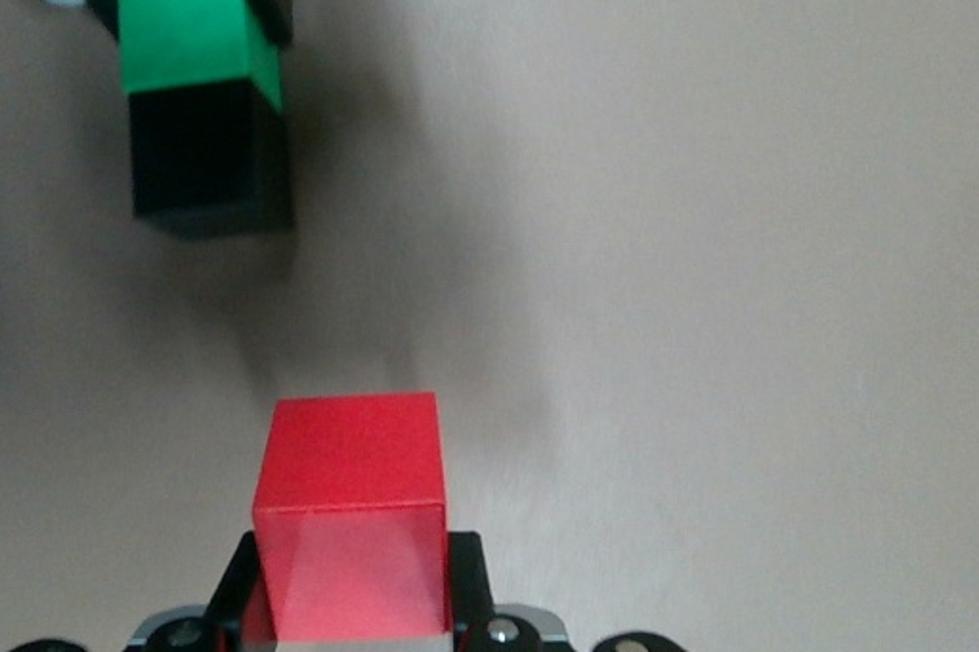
width of the red cube located at (350, 509) in scene = 33 millimeters
